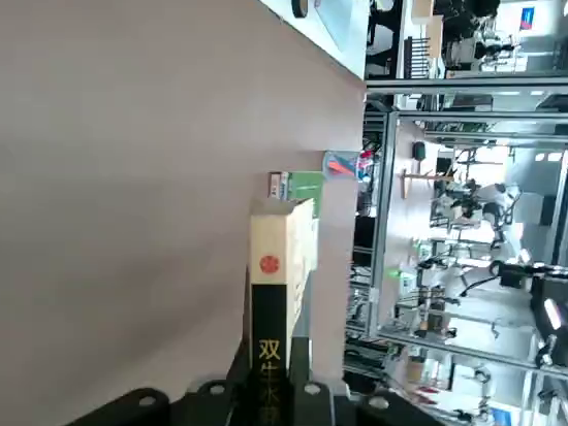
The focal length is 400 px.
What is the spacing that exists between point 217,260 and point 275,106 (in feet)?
1.10

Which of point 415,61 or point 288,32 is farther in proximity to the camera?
point 415,61

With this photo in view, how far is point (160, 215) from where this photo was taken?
54.7 centimetres

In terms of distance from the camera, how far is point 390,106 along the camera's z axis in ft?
6.51

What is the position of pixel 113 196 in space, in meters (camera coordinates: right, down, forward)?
(-0.199, -0.019, 0.473)

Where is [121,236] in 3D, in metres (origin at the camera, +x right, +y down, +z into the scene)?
(-0.196, 0.029, 0.490)

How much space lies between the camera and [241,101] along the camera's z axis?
70.0 centimetres

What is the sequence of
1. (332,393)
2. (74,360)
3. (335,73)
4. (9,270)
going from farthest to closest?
(335,73) > (74,360) > (9,270) > (332,393)

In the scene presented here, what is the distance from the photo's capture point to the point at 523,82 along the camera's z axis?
3.751 ft

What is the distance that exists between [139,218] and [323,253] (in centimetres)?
74.3

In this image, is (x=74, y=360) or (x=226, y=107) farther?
(x=226, y=107)

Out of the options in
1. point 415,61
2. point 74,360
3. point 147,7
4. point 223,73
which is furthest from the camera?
point 415,61

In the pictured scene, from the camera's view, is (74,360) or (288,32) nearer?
(74,360)

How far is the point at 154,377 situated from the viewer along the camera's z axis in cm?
56.7

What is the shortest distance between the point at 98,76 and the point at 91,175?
107 millimetres

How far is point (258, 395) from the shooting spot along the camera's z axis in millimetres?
119

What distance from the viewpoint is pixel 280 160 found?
0.86 meters

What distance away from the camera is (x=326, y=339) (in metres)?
1.30

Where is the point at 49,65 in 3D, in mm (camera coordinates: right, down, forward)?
(-223, -140, 391)

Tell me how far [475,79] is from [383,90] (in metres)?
0.28

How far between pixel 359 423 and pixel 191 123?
54.3 centimetres

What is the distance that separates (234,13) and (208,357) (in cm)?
57.2

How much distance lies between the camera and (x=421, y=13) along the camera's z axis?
2.04 metres
